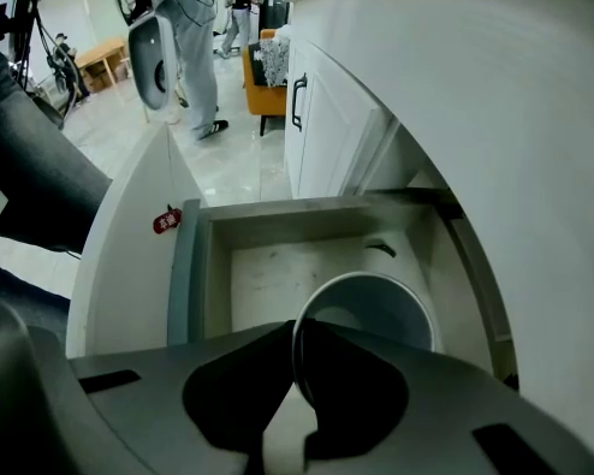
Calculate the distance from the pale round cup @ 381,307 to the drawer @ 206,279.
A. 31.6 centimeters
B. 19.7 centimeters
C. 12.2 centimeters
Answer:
C
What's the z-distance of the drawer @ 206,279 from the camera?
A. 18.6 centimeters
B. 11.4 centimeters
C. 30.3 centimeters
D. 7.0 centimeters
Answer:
B
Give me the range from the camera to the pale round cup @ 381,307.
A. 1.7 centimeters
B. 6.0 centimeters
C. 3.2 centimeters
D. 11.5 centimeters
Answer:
D
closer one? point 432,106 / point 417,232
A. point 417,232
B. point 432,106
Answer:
B
